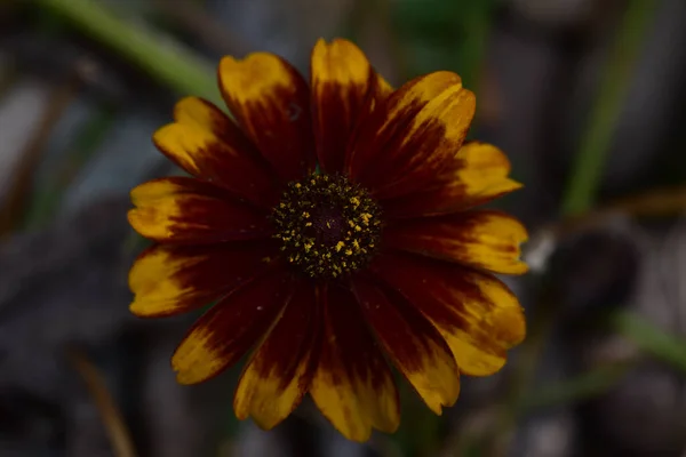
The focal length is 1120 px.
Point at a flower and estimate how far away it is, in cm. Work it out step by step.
Location: (330, 239)
Opposite edges: (156, 133), (512, 345)
Apparent size = sqrt((512 - 156)**2 + (345 - 133)**2) = 414 px
Actual size ~ 5.0 cm
Distance from the camera = focal length * actual size / apparent size = 1120 * 5.0 / 414 = 13.5 cm
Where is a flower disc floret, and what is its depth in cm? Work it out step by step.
Location: (327, 225)
Opposite edges: (281, 200), (374, 250)
Apparent size = sqrt((374 - 281)**2 + (250 - 200)**2) = 106 px
Actual size ~ 1.3 cm
Distance from the camera = focal length * actual size / apparent size = 1120 * 1.3 / 106 = 13.7 cm
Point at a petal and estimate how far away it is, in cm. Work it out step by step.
Location: (352, 371)
Opposite edges: (332, 286), (368, 438)
Apparent size = sqrt((368 - 332)**2 + (438 - 286)**2) = 156 px
Actual size ~ 1.9 cm
Distance from the camera = focal length * actual size / apparent size = 1120 * 1.9 / 156 = 13.6 cm
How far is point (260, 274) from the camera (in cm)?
13.4
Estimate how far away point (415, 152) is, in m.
0.13
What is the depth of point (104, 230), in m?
0.18
